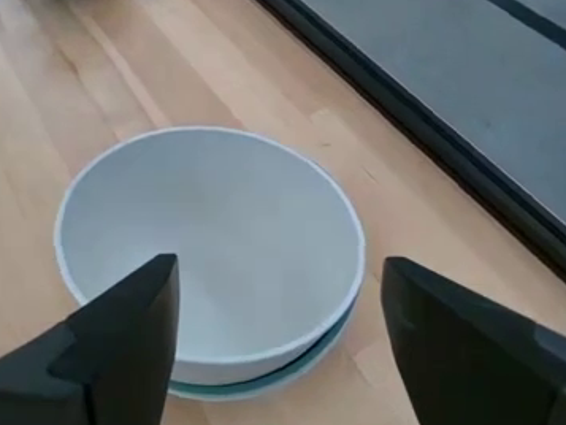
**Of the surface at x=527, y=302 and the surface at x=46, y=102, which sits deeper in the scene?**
The surface at x=46, y=102

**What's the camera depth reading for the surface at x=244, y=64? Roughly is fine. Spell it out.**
Eighteen inches

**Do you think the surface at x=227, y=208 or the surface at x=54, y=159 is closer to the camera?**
The surface at x=227, y=208

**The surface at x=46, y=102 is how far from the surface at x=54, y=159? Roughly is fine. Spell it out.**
Three inches

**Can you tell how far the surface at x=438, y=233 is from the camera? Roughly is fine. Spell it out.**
Fifteen inches

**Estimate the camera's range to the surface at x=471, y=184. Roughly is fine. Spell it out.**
Sixteen inches

